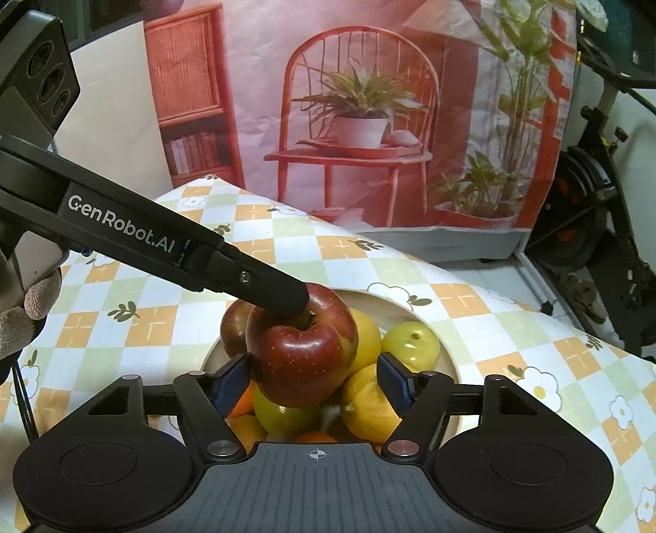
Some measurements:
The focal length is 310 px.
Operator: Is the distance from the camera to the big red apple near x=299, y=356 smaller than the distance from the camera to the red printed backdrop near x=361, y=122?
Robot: Yep
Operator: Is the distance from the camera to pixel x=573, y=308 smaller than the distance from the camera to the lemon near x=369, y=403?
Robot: Nope
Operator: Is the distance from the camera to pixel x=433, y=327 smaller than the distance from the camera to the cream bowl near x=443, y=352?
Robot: Nope
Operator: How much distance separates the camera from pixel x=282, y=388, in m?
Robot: Approx. 0.12 m
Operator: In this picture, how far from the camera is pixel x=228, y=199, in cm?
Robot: Approx. 49 cm
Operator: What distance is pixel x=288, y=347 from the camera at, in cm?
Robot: Approx. 12 cm
